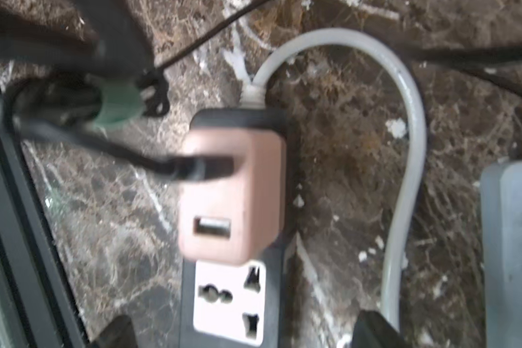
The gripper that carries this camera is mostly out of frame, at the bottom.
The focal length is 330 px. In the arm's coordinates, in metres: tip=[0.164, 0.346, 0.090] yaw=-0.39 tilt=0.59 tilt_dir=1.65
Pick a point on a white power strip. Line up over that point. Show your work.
White power strip: pixel (230, 295)
Where the gripper would land: (281, 275)
Offset right in the image ~ -0.025 m
Offset up in the image ~ -0.012 m
Image right, in the arm's axes = (cos(yaw), sin(yaw)) = (cos(-0.39), sin(-0.39)) = (0.925, -0.380)
Image up, in the arm's axes = (-sin(yaw), cos(yaw)) = (0.380, 0.925)
Move = offset right * image right + offset up * image up = -0.025 * (0.925, -0.380) + (-0.012) * (0.380, 0.925) = (-0.028, -0.002) m
Target = tip + move = (0.164, 0.346) + (-0.028, -0.002) = (0.136, 0.344) m
Length of the move = sqrt((-0.028)**2 + (-0.002)**2) = 0.028 m
Lined up before moving (within 0.02 m)? 0.028 >= 0.02, so no
